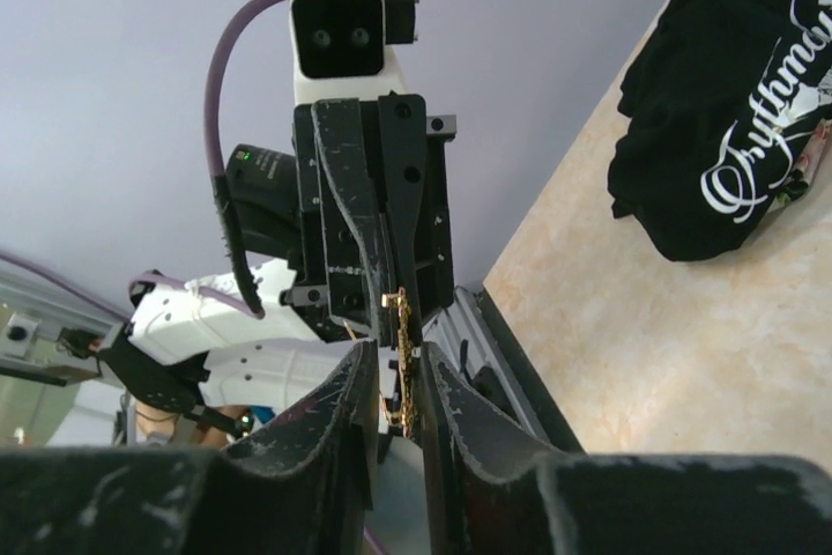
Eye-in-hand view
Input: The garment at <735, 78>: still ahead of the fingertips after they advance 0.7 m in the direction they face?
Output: No
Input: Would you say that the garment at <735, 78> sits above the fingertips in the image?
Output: Yes
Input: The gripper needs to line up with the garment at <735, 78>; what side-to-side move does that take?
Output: 0.266 m right
